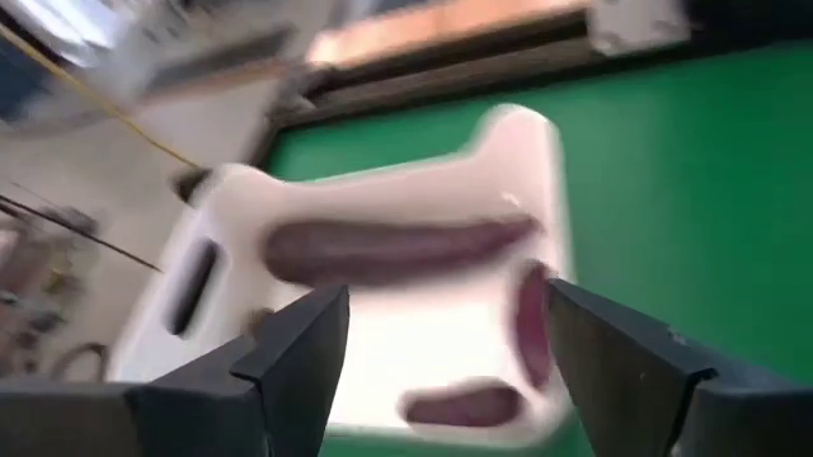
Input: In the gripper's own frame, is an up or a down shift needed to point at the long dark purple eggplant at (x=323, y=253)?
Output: down
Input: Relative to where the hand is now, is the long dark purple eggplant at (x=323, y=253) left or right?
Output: left
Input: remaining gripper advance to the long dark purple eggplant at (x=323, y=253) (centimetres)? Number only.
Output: 12.5
